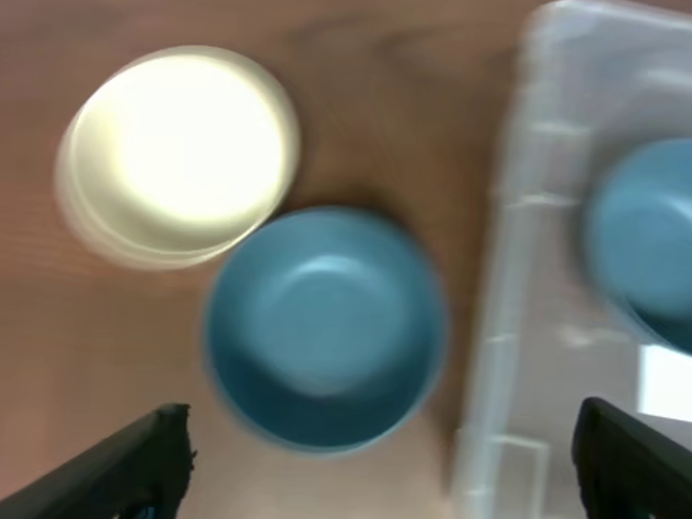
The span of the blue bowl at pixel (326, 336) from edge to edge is 16.9 cm.
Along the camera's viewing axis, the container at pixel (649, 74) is 33.3 cm out.
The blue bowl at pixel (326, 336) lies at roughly 38.8 cm from the camera.
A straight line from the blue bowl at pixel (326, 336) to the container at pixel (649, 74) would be 31.0 cm long.
